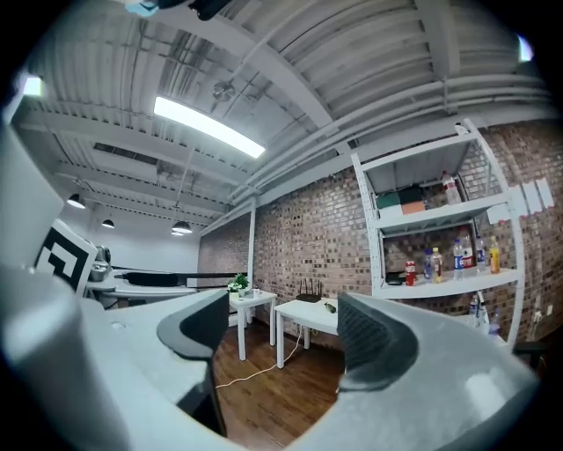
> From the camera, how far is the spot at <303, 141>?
142 centimeters
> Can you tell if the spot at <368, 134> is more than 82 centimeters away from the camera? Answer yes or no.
Yes
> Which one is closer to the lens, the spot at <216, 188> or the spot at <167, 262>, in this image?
The spot at <216, 188>
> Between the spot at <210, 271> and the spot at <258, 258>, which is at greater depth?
The spot at <210, 271>
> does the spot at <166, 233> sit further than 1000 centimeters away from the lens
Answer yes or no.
No
